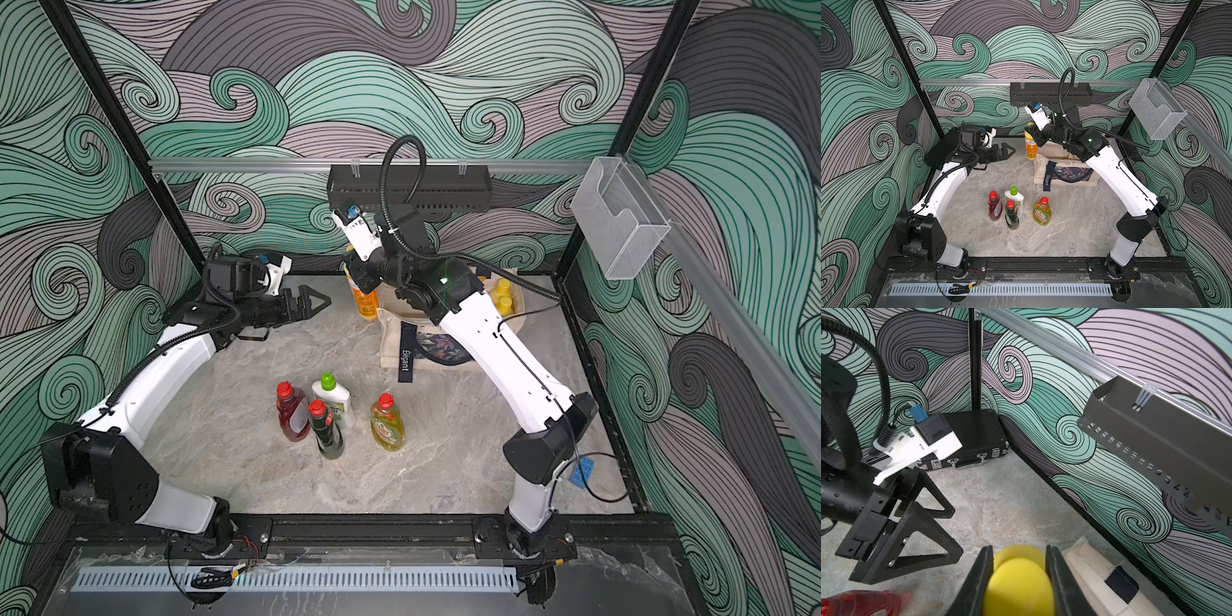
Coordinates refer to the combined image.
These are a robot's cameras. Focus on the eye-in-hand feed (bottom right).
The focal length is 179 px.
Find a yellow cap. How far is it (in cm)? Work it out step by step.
Location: (1018, 587)
Edge pixels: (987, 586), (1052, 586)
Apparent size = 1052 - 987 = 65 px
Physical size ≈ 2.6 cm
Depth = focal length · physical size / apparent size = 179 · 2.6 / 65 = 7.2 cm
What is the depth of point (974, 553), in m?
0.465
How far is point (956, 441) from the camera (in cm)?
21.1
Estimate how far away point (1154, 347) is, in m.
0.320
